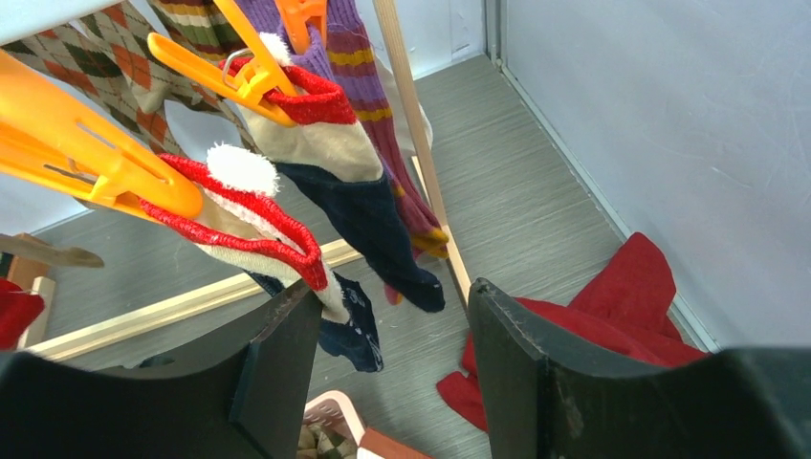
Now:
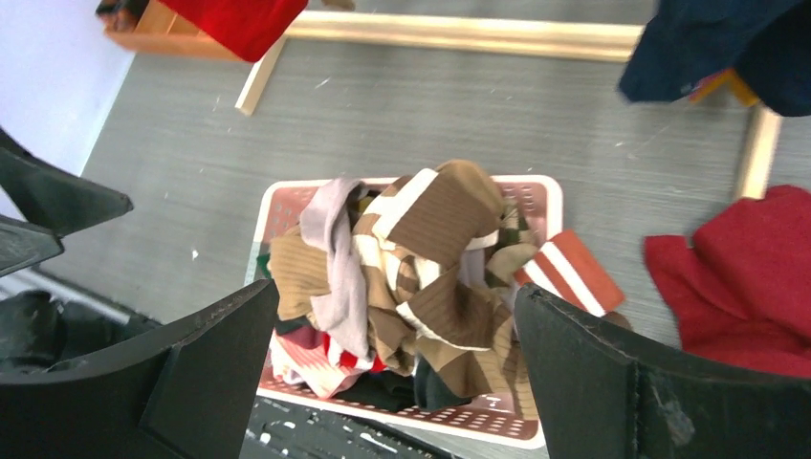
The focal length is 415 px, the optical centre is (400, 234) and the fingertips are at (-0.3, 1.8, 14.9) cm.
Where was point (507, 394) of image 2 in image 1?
out of view
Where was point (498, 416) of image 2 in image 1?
out of view
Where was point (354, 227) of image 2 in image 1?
out of view
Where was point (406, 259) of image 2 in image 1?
out of view
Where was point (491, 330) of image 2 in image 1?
out of view
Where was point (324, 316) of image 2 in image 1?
out of view
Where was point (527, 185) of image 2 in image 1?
[322, 405]
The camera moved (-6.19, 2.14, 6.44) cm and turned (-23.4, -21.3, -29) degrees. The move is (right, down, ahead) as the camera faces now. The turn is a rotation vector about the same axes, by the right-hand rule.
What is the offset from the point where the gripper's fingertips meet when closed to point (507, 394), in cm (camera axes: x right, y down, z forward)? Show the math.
Match in image 1: out of view, so can't triangulate
Depth ≈ 36.6 cm
Right of the camera = (x - centre x) · depth / focal length = (507 - 400) · 36.6 / 415 = 9.4 cm
Down from the camera = (y - centre y) · depth / focal length = (394 - 234) · 36.6 / 415 = 14.1 cm
From the fingertips = (right, down, depth) - fingertips = (9.4, 14.1, 36.6) - (-0.3, 1.8, 14.9) = (9.7, 12.3, 21.7) cm
Between the fingers? no
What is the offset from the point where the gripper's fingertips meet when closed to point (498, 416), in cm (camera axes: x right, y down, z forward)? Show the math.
Match in image 1: out of view, so can't triangulate
Depth ≈ 35.0 cm
Right of the camera ≈ 8.3 cm
Down from the camera ≈ 15.5 cm
From the fingertips = (right, down, depth) - fingertips = (8.3, 15.5, 35.0) - (-0.3, 1.8, 14.9) = (8.6, 13.7, 20.1) cm
Between the fingers? no
